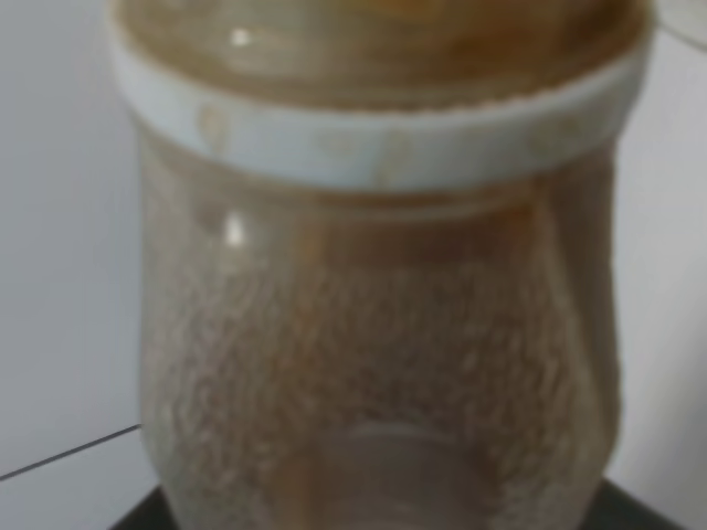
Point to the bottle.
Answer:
(376,332)

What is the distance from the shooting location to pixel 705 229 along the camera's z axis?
194 millimetres
